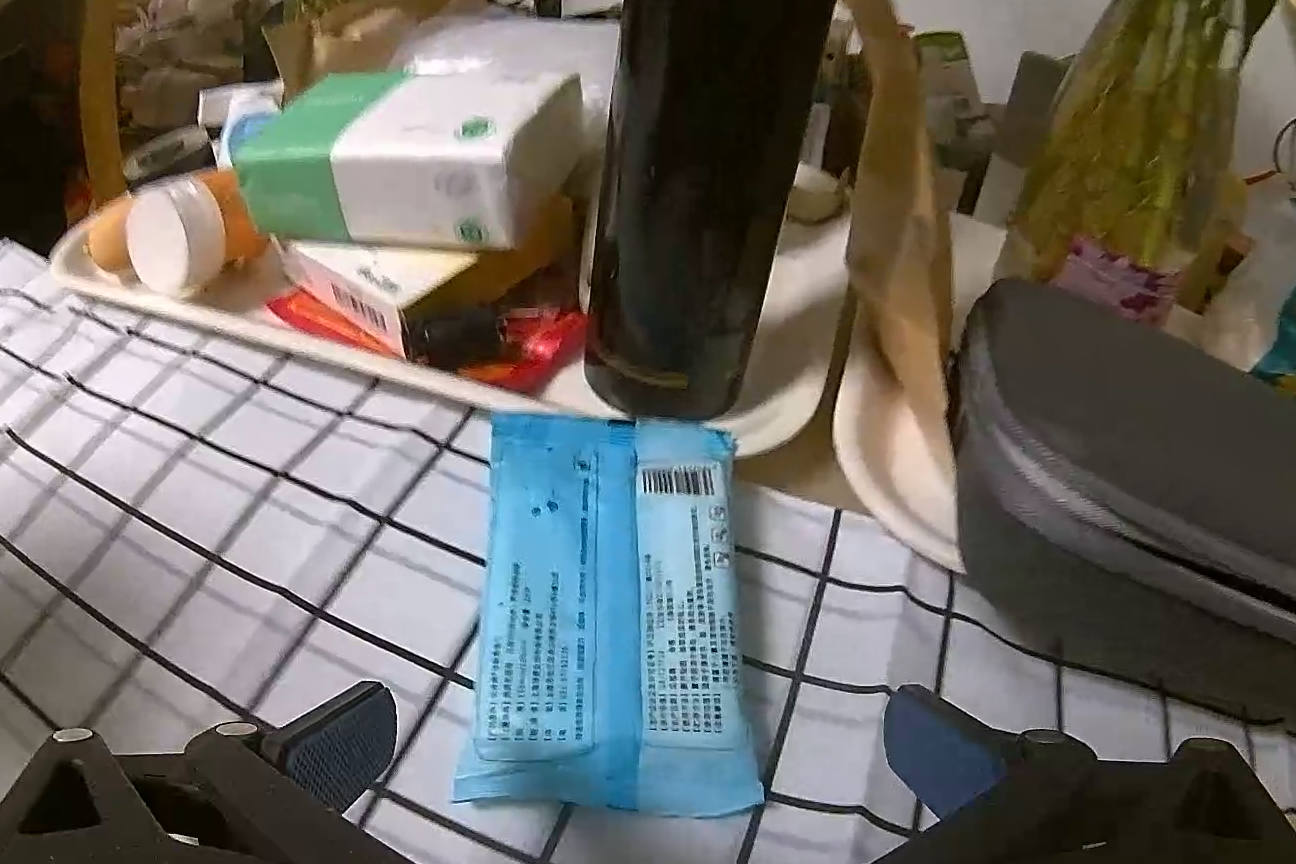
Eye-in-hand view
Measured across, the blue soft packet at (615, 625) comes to 7.2 centimetres.
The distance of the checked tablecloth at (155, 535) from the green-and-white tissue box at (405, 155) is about 16.5 centimetres.
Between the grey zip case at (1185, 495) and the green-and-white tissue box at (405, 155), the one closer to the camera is the grey zip case.
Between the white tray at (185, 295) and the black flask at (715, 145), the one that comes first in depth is the black flask.
